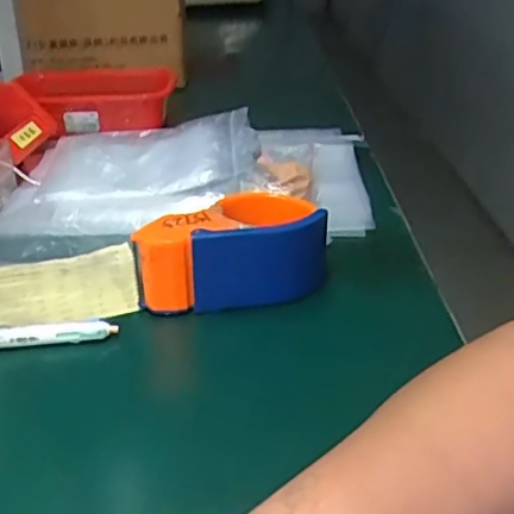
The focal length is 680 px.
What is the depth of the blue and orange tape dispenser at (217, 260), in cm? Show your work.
Endpoints: (134, 260), (327, 240)
Real size ≈ 14.4 cm
Apparent size = √((327 − 134)² + (260 − 240)²) = 194 px
Depth = focal length × real size ÷ apparent size = 680 × 14.4 ÷ 194 = 50.5 cm
